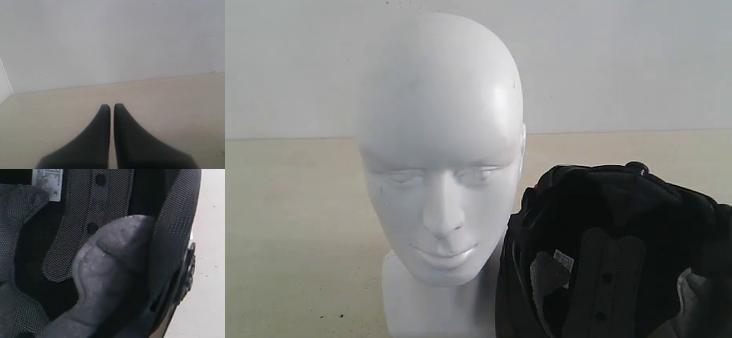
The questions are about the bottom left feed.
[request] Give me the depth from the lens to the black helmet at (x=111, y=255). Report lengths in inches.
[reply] 6.9
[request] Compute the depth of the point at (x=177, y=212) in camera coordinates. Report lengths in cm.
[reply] 16.1
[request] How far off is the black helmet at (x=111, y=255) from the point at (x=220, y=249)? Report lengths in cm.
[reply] 16.3
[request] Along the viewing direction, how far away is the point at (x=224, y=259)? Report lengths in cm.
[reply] 29.5
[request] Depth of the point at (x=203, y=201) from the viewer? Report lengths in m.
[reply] 0.309
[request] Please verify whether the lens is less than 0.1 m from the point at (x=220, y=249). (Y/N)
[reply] N.
